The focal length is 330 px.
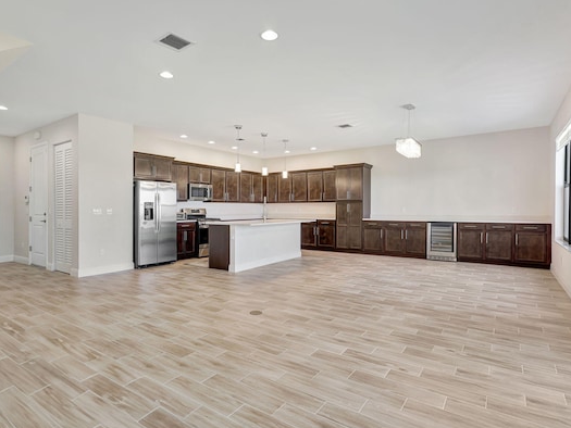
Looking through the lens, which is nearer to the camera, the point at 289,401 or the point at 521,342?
the point at 289,401

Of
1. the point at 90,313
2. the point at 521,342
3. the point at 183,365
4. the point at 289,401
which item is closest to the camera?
the point at 289,401

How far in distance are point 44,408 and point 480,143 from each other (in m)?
8.70

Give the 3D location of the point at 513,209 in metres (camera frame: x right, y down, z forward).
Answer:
(5.01, -0.11, 7.32)

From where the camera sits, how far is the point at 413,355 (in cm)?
277

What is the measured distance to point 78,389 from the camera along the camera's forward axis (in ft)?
7.20

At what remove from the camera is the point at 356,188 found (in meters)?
8.91

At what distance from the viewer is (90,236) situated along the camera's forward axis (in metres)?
5.77

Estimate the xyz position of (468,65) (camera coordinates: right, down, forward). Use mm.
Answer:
(2143, -1747, 3888)

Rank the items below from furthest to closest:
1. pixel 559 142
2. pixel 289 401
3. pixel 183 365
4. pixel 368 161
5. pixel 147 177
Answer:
pixel 368 161 → pixel 147 177 → pixel 559 142 → pixel 183 365 → pixel 289 401

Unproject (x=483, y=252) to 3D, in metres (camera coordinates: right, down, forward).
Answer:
(4.30, 0.84, 7.24)

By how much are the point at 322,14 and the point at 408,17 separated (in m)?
0.77

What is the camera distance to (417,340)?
308 cm

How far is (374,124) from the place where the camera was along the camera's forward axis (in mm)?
6624

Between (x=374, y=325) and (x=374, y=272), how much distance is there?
2957mm

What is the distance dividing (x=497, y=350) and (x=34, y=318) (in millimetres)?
4668

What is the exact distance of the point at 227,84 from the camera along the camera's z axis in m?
4.42

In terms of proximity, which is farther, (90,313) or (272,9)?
(90,313)

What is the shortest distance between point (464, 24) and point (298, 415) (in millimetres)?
3484

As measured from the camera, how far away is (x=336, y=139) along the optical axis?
8051 mm

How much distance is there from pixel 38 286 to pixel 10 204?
368 cm

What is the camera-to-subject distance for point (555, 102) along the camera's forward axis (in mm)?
5310

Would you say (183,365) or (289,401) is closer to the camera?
(289,401)
